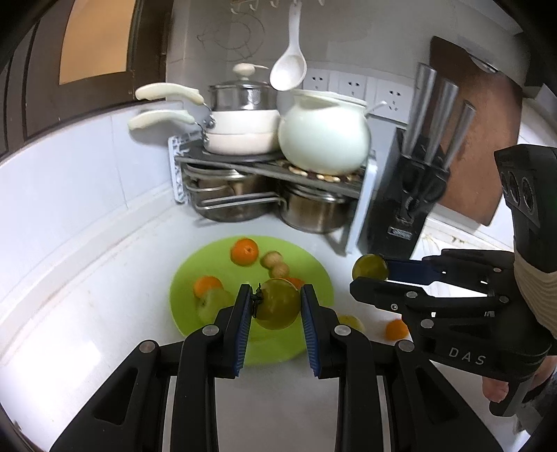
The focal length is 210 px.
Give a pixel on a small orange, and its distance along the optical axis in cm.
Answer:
(396, 329), 22.3 cm

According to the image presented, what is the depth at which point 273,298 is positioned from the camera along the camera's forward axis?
0.360 ft

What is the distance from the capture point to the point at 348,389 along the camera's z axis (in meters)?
0.048

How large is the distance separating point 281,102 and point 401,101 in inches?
11.20

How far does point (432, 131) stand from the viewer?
20.0 cm

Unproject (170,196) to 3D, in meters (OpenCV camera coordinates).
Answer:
(-0.252, -0.094, 0.460)

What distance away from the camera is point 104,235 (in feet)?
1.033

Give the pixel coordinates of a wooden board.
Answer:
[480, 138]

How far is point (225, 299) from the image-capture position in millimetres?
225

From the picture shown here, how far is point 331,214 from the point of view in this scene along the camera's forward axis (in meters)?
0.397

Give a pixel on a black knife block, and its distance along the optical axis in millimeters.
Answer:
[411, 194], 270 millimeters

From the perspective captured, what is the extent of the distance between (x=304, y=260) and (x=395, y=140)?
0.822ft

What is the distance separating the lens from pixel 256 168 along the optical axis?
0.345 meters

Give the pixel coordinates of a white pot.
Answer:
(323, 136)

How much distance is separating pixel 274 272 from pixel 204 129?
31.0 cm

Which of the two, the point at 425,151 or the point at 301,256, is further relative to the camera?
the point at 301,256

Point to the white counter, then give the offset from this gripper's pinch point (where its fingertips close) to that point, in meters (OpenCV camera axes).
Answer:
[104,278], offset (-0.295, 0.038, 0.144)

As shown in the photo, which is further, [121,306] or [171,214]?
[171,214]

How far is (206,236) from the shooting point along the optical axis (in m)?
0.395

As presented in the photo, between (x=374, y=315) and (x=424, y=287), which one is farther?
(x=424, y=287)

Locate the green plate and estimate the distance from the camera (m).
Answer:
[313,278], 0.306 m

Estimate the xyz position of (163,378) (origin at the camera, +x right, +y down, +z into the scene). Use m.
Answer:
(-0.043, 0.055, 0.060)

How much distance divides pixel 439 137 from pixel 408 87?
23.4cm
